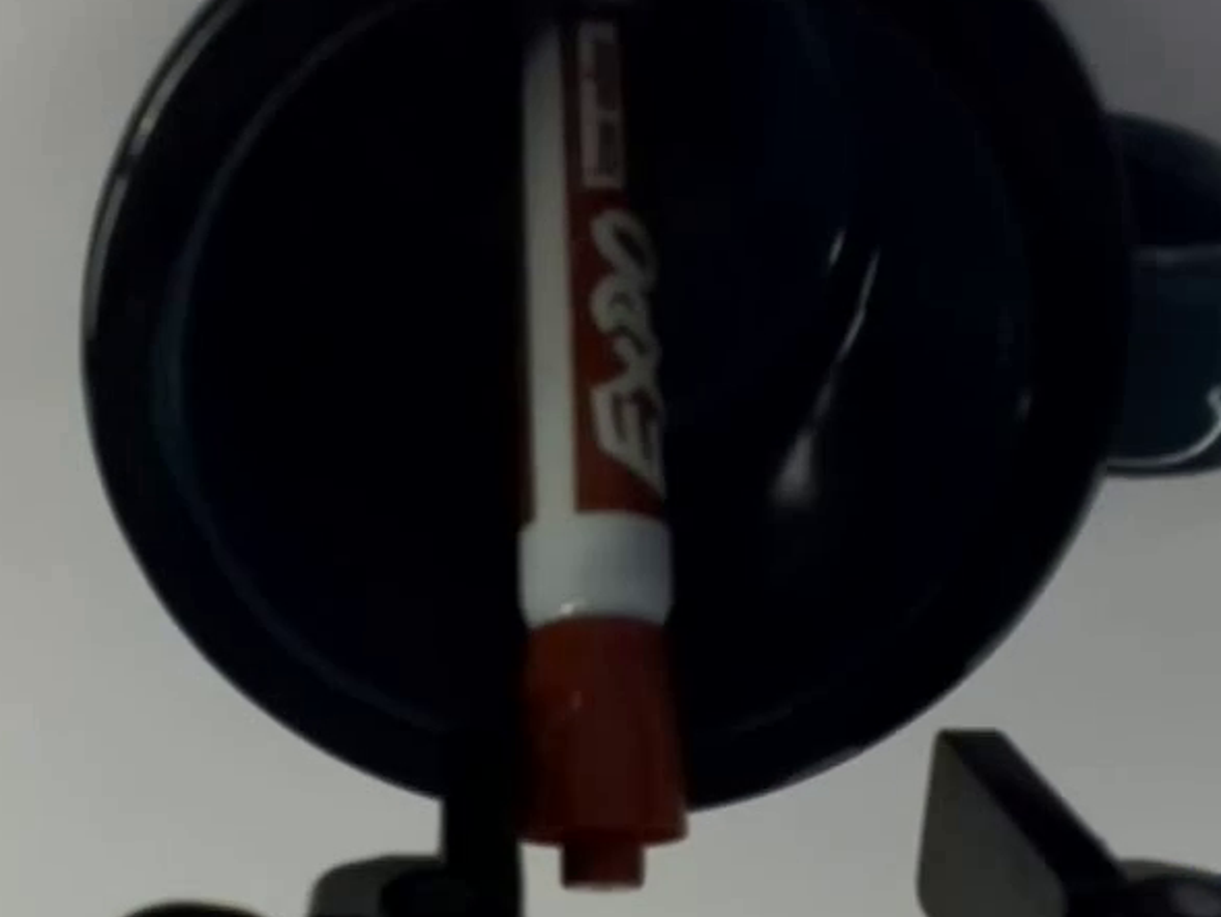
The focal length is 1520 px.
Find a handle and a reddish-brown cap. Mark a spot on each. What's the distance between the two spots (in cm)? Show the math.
Handle: at (1219, 220), depth ≈ 17.2 cm
Reddish-brown cap: at (603, 727), depth ≈ 16.2 cm
Gap across the image ≈ 9.1 cm
Depth gap = 17.2 − 16.2 = 1.0 cm
Straight-line distance = √(gap across the image² + depth gap²) = √(9.1² + 1.0²) = 9.2 cm
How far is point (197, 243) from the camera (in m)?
0.14
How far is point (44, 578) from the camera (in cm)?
26.9
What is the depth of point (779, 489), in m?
0.19
